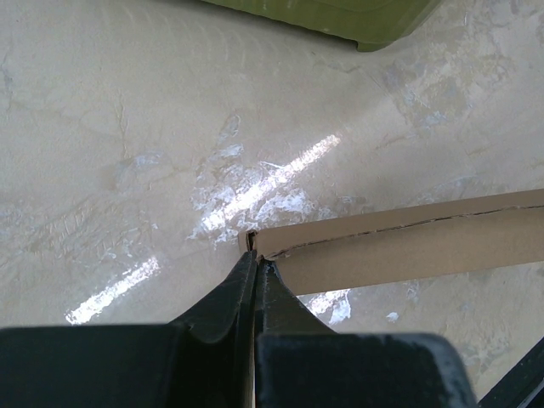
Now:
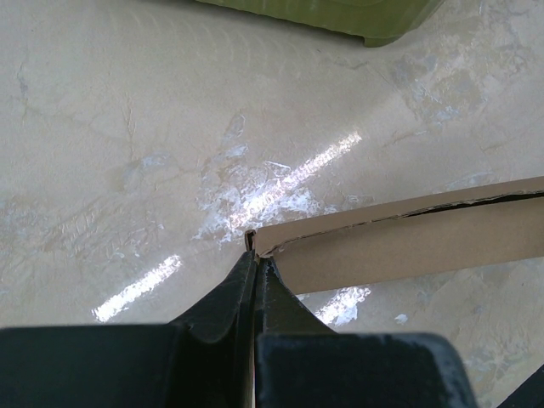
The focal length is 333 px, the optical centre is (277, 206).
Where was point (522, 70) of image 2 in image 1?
[503, 79]
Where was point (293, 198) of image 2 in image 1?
[288, 198]
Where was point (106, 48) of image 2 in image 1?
[97, 43]
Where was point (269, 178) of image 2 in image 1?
[265, 179]
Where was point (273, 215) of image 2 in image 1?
[268, 215]
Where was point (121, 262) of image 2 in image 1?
[113, 262]
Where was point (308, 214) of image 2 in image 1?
[303, 214]
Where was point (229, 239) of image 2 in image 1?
[224, 239]
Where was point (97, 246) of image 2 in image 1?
[87, 246]
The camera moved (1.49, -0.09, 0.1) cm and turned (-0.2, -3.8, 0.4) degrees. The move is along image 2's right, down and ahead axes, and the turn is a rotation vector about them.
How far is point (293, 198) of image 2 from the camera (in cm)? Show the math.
In image 1: (288, 198)
Lens distortion: small
With the camera's turn undone = (288, 198) rotated by (0.2, 3.8, -0.4) degrees = (310, 197)
Parallax in x = 310 - 293 = 17 px
Pixels from centre = 310 - 277 = 33 px
Depth = (focal length · move right - pixels from centre · move ahead) / parallax = (333 · 1.49 - 33 · 0.1) / 17 = (496.17 - 3.3) / 17 = 492.87 / 17 = 29.0 cm
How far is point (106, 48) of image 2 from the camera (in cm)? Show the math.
In image 1: (97, 43)
Lens distortion: small
With the camera's turn undone = (97, 43) rotated by (0.2, 3.8, -0.4) degrees = (123, 48)
Parallax in x = 123 - 106 = 17 px
Pixels from centre = 123 - 277 = -154 px
Depth = (focal length · move right - pixels from centre · move ahead) / parallax = (333 · 1.49 - (-154) · 0.1) / 17 = (496.17 - (-15.4)) / 17 = 511.57 / 17 = 30.1 cm
